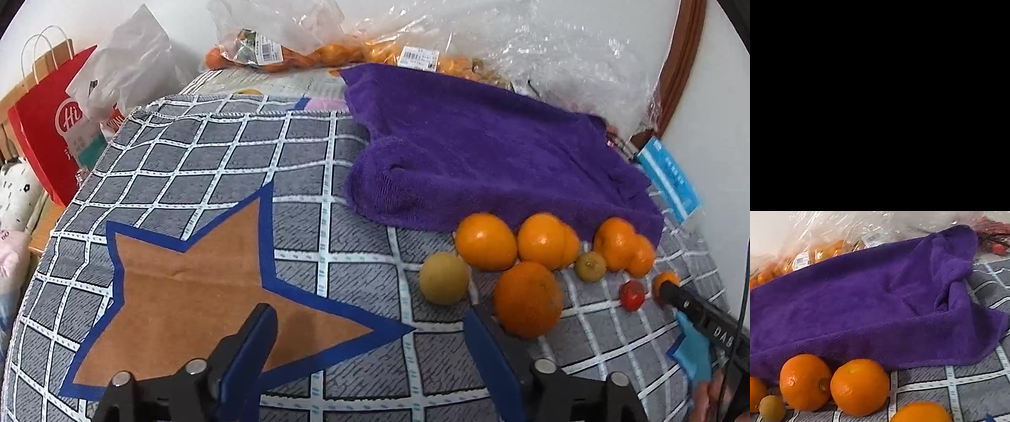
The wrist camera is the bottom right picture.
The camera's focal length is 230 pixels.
please estimate depth for point 826,315
In millimetres, please. A rough figure will do. Leave out the unit.
271

Is point 848,357 or point 820,219 the nearer one?
point 848,357

distance point 898,395 and point 907,358
In millimetres, please. A rough figure will do. Leave out the unit.
29

Can you tell how far point 936,335 is from the camera (millimetres)? A rough figure will do. Leave out the unit.
156

Along the viewing direction, how far away is point 863,360 (millimetres)? A rough figure will do. Leave out the unit.
156

What is the distance between the camera and point 898,395 (millimetres)? A rough figure will do. Leave out the unit.
153

How much is the distance from point 826,315 to point 848,357 (millimetres)? A rough figure will do. Leave out the unit.
111

